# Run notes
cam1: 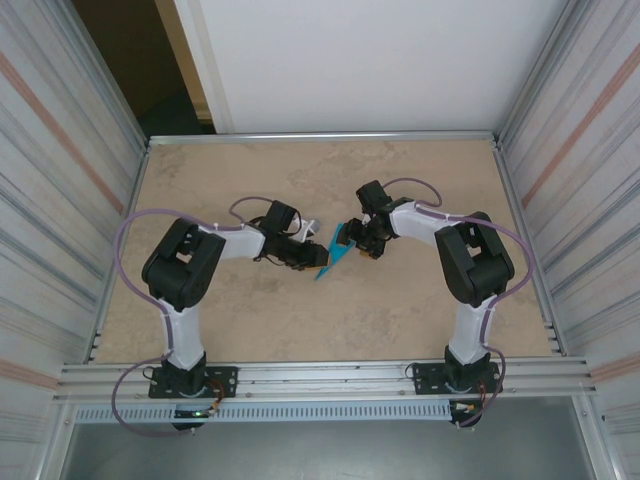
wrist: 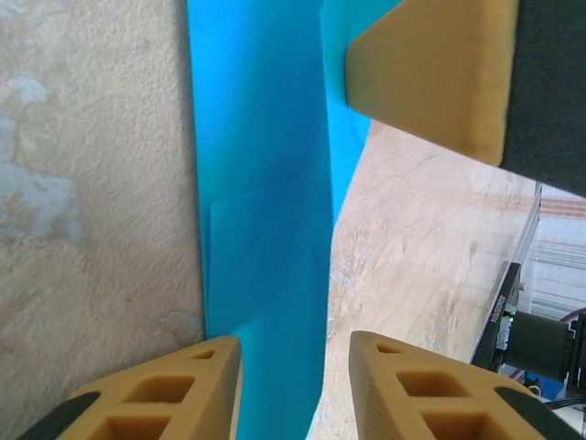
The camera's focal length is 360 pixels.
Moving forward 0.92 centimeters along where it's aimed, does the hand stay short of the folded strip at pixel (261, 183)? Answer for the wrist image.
Yes
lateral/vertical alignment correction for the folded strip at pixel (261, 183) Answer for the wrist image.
0.8 centimeters left, 3.8 centimeters up
